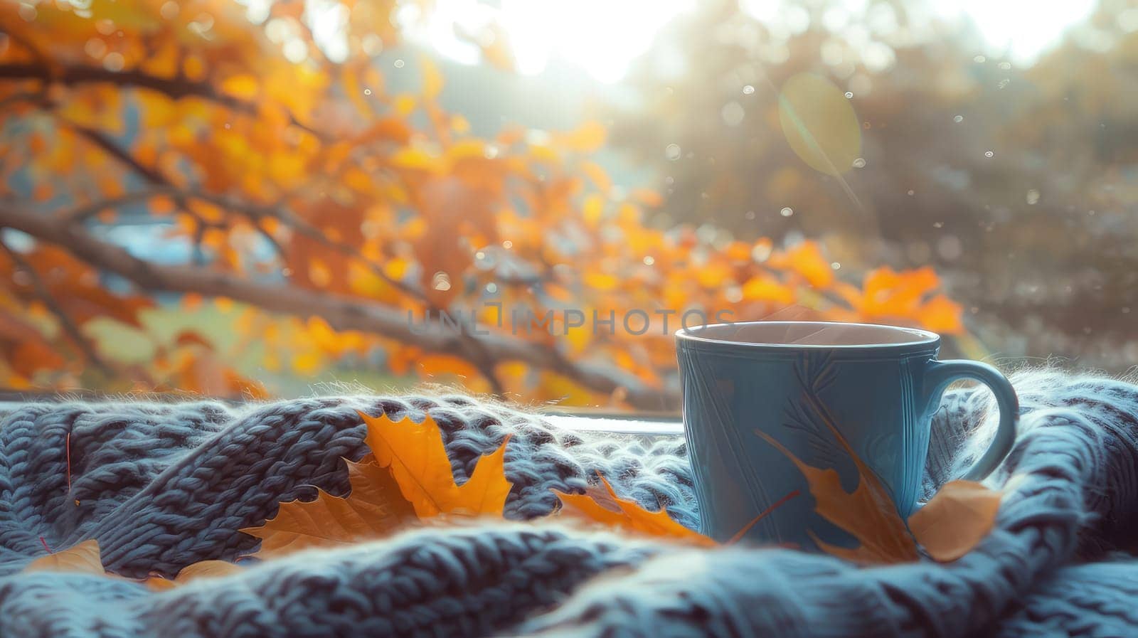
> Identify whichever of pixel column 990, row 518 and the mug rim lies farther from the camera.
I'd go with the mug rim.
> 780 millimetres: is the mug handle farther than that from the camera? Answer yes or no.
No
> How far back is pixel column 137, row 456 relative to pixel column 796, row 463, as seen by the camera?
Pixel column 137, row 456 is 95 millimetres farther back.
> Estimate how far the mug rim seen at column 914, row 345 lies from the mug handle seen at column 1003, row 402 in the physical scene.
roughly 36 millimetres
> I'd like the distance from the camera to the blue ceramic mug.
Approximately 310 millimetres.
